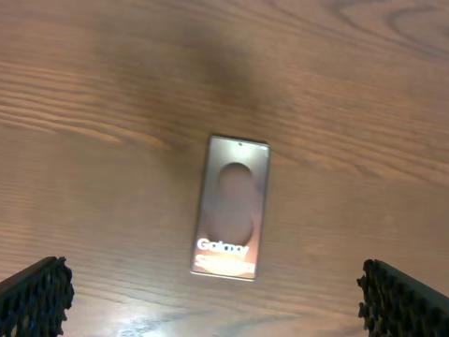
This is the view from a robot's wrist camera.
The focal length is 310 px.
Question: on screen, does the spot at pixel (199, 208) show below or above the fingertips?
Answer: above

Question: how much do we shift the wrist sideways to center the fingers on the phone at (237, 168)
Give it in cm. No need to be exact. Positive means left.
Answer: -2

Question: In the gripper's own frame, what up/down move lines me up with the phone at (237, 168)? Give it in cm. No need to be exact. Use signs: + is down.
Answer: 9

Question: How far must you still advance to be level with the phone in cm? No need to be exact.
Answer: 27

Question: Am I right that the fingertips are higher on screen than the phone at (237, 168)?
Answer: no

